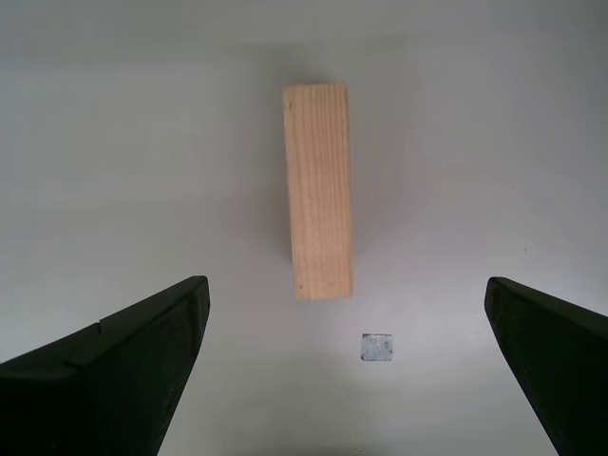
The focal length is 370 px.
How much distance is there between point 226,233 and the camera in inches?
10.99

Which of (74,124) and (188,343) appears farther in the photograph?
(74,124)

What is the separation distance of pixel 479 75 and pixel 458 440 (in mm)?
289

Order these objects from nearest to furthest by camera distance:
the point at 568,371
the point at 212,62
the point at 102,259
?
1. the point at 568,371
2. the point at 212,62
3. the point at 102,259

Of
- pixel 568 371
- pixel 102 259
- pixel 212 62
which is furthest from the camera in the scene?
pixel 102 259

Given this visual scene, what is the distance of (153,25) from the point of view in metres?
0.25

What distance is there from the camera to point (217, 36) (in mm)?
250

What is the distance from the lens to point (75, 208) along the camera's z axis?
0.28m

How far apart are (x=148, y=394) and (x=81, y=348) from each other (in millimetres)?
19

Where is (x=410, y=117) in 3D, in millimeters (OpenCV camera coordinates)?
(70, -80, 260)

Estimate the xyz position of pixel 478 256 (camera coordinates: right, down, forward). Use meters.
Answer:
(0.127, 0.018, 0.281)

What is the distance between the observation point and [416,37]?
0.816ft

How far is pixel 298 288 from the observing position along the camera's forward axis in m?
0.22

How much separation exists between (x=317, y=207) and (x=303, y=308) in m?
0.11

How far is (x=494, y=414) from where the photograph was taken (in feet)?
1.01

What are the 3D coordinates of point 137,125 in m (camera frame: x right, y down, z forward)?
(-0.123, -0.075, 0.264)

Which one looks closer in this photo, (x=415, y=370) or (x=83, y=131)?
(x=83, y=131)

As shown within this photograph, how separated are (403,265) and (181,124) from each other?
0.19 meters

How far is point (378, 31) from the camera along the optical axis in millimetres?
248

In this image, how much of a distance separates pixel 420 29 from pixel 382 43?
0.03m

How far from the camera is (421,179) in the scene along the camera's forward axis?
0.886 ft

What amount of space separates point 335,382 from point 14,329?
0.849 feet

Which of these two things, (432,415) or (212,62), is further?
(432,415)
